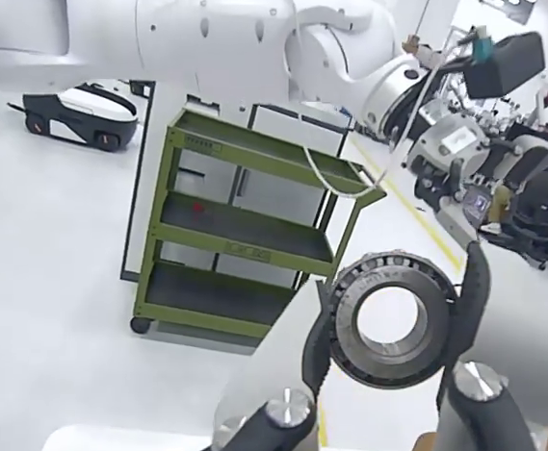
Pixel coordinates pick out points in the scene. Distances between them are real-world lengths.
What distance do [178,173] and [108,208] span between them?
0.932 metres

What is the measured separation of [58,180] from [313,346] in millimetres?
2983

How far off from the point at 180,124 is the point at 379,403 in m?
1.183

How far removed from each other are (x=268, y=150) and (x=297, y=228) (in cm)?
34.8

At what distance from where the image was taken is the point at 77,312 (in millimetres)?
1802

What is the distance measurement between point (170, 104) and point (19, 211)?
41.93 inches

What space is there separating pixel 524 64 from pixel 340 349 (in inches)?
12.55

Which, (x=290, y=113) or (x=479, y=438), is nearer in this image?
(x=479, y=438)

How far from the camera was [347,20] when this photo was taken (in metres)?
0.432

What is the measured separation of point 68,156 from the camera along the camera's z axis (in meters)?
3.201

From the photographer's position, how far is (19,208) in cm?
243.1

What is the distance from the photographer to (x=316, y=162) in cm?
168.8

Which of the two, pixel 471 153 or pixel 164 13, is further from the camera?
pixel 164 13

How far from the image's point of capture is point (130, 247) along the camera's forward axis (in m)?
1.998

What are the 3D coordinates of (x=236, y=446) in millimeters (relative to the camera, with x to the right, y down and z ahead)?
(-7, 38, 79)

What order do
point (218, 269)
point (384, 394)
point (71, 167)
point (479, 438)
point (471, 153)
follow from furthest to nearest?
point (71, 167) → point (218, 269) → point (384, 394) → point (471, 153) → point (479, 438)

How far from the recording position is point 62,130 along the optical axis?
3.483 meters

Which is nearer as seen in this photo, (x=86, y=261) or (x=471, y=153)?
(x=471, y=153)

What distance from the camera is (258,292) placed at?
6.336 feet

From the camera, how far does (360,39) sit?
440 millimetres

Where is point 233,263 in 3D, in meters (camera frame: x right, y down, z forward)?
(-0.176, 0.162, 1.981)

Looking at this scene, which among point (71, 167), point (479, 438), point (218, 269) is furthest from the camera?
point (71, 167)

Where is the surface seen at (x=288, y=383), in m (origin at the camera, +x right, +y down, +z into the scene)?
(0.002, 0.032, 0.092)
